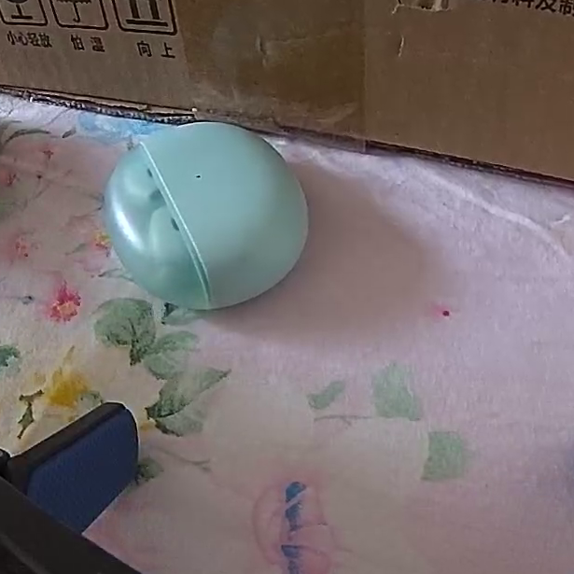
Give the 3D distance separating the toy at column 208, row 218 and the cardboard box at column 457, row 34.
[A] 77 mm [B] 134 mm

[A] 77 mm

the toy at column 208, row 218 how wide
[A] 50 mm [B] 102 mm

[A] 50 mm

So how far away from us is the cardboard box in this picture?
[A] 49 mm [B] 91 mm [C] 169 mm

[C] 169 mm

